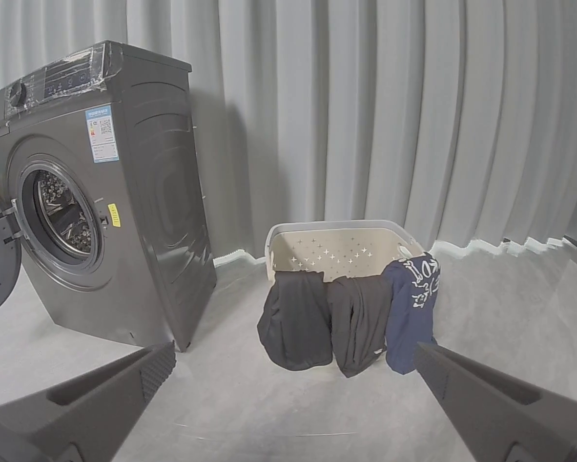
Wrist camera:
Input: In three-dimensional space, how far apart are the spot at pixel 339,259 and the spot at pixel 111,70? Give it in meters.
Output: Around 0.756 m.
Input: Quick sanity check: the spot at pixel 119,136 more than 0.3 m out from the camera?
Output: Yes.
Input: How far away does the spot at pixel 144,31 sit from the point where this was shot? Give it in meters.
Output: Around 0.739 m.
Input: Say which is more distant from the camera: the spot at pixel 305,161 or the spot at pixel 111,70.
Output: The spot at pixel 305,161.
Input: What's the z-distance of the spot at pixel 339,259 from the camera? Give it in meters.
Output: Around 0.786 m.
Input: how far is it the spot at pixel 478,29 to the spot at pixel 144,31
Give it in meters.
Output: Around 1.366 m.
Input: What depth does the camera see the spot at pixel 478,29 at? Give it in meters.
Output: Around 0.717 m.
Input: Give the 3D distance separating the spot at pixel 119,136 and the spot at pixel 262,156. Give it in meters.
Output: Around 0.628 m.
